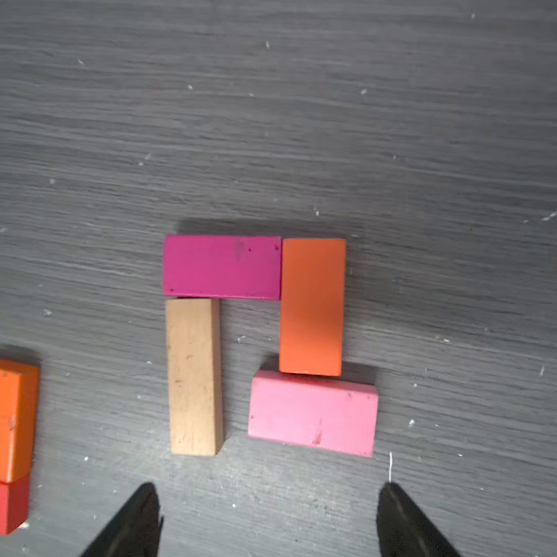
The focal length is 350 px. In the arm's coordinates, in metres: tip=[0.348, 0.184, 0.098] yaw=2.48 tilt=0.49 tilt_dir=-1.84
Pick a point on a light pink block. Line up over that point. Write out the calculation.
Light pink block: pixel (314, 415)
Spot straight below the gripper: (306, 413)
Offset right in the image ~ 0.003 m
Offset up in the image ~ -0.001 m
Image right, in the arm's axes = (cos(yaw), sin(yaw)) = (cos(2.48), sin(2.48)) = (-0.789, 0.614)
Image up, in the arm's axes = (-sin(yaw), cos(yaw)) = (-0.614, -0.789)
Move = offset right * image right + offset up * image up = 0.003 * (-0.789, 0.614) + (-0.001) * (-0.614, -0.789) = (-0.002, 0.003) m
Target = tip + move = (0.348, 0.184) + (-0.002, 0.003) = (0.346, 0.187) m
Distance to move = sqrt((-0.002)**2 + 0.003**2) = 0.004 m
Lined up before the move (within 0.02 m)? 0.004 < 0.02, so yes
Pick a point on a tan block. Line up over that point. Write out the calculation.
Tan block: pixel (195, 377)
Spot straight below the gripper: (306, 413)
Offset right in the image ~ -0.055 m
Offset up in the image ~ 0.013 m
Image right, in the arm's axes = (cos(yaw), sin(yaw)) = (cos(2.48), sin(2.48)) = (-0.789, 0.614)
Image up, in the arm's axes = (-sin(yaw), cos(yaw)) = (-0.614, -0.789)
Move = offset right * image right + offset up * image up = -0.055 * (-0.789, 0.614) + 0.013 * (-0.614, -0.789) = (0.035, -0.044) m
Target = tip + move = (0.348, 0.184) + (0.035, -0.044) = (0.383, 0.140) m
Distance to move = sqrt(0.035**2 + (-0.044)**2) = 0.056 m
Lined up before the move (within 0.02 m)? 0.056 >= 0.02, so no
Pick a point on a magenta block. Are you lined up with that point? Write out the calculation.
Magenta block: pixel (223, 265)
Spot straight below the gripper: (306, 413)
Offset right in the image ~ -0.040 m
Offset up in the image ~ 0.065 m
Image right, in the arm's axes = (cos(yaw), sin(yaw)) = (cos(2.48), sin(2.48)) = (-0.789, 0.614)
Image up, in the arm's axes = (-sin(yaw), cos(yaw)) = (-0.614, -0.789)
Move = offset right * image right + offset up * image up = -0.040 * (-0.789, 0.614) + 0.065 * (-0.614, -0.789) = (-0.008, -0.076) m
Target = tip + move = (0.348, 0.184) + (-0.008, -0.076) = (0.340, 0.108) m
Distance to move = sqrt((-0.008)**2 + (-0.076)**2) = 0.076 m
Lined up (within 0.02 m)? 0.076 >= 0.02, so no
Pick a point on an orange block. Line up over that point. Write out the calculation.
Orange block: pixel (312, 304)
Spot straight below the gripper: (306, 413)
Offset right in the image ~ 0.002 m
Offset up in the image ~ 0.048 m
Image right, in the arm's axes = (cos(yaw), sin(yaw)) = (cos(2.48), sin(2.48)) = (-0.789, 0.614)
Image up, in the arm's axes = (-sin(yaw), cos(yaw)) = (-0.614, -0.789)
Move = offset right * image right + offset up * image up = 0.002 * (-0.789, 0.614) + 0.048 * (-0.614, -0.789) = (-0.031, -0.037) m
Target = tip + move = (0.348, 0.184) + (-0.031, -0.037) = (0.317, 0.147) m
Distance to move = sqrt((-0.031)**2 + (-0.037)**2) = 0.048 m
Lined up before the move (within 0.02 m)? 0.048 >= 0.02, so no
